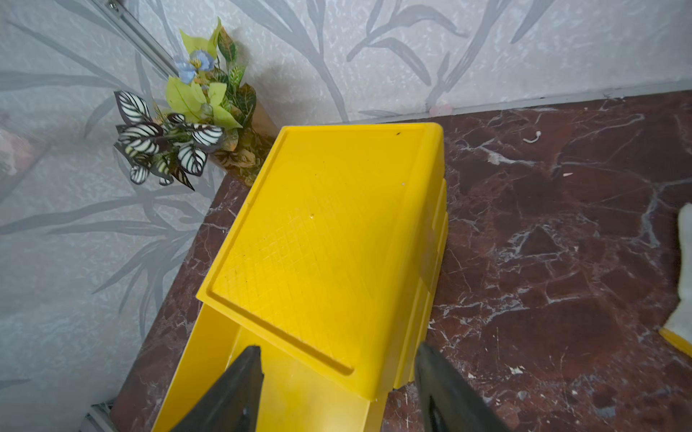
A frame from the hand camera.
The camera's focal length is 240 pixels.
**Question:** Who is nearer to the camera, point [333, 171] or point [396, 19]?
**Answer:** point [333, 171]

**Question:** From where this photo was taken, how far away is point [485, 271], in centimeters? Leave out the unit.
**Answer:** 34.5

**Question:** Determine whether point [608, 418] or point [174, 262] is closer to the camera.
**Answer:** point [608, 418]

